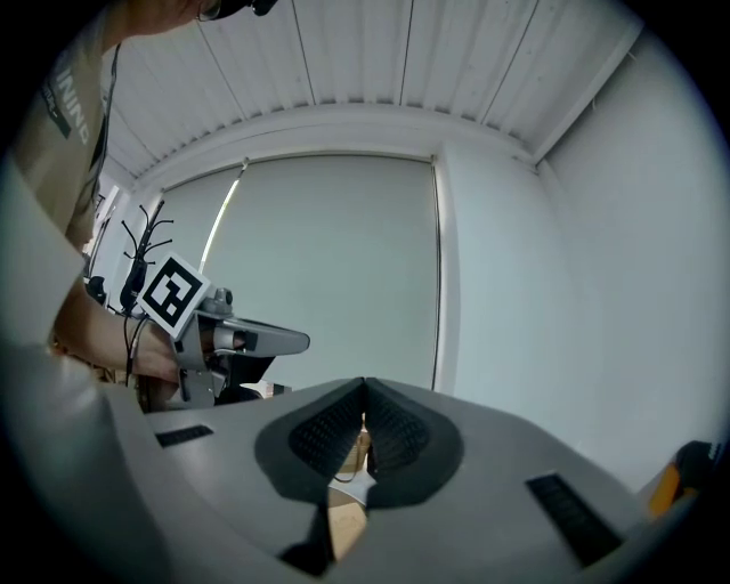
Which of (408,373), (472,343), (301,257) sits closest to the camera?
(472,343)

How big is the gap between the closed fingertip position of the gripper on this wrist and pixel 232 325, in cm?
13.6

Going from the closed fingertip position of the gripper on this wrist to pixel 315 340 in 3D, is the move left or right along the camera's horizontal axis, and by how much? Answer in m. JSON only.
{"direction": "left", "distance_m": 0.275}

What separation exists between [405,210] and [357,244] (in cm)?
41.7

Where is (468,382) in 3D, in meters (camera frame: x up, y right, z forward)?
(-0.411, 0.463, 0.661)

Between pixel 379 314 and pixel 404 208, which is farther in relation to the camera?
pixel 404 208

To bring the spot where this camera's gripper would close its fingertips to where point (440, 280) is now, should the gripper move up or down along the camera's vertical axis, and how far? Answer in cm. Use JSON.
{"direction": "up", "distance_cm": 12.5}

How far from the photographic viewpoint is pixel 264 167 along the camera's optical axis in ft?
4.00

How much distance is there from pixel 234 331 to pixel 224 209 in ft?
5.35

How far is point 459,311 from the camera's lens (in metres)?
0.74

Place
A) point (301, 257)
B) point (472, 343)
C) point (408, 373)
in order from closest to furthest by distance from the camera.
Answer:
point (472, 343) < point (408, 373) < point (301, 257)

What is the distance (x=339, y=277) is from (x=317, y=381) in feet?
1.98

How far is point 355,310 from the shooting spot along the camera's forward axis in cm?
95.5

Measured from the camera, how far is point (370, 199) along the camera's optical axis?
1.11m

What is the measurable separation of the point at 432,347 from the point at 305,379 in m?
0.74

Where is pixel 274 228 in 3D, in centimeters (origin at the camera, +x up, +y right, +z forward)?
(43.9, -63.5, 107.4)

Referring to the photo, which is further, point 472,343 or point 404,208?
point 404,208

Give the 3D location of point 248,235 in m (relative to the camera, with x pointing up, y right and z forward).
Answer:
(0.407, -0.849, 1.069)

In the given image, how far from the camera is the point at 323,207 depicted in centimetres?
110.1

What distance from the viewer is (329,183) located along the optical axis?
1147 mm

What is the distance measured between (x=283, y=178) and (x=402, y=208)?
0.98 meters

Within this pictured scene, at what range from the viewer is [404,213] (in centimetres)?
108.4

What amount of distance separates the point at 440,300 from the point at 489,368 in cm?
45.1

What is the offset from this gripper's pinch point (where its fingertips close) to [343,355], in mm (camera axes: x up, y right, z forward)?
(-293, -113, 797)

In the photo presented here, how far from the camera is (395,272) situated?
100.1 centimetres

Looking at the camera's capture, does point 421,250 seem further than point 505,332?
Yes

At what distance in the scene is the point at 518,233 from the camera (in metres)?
0.82
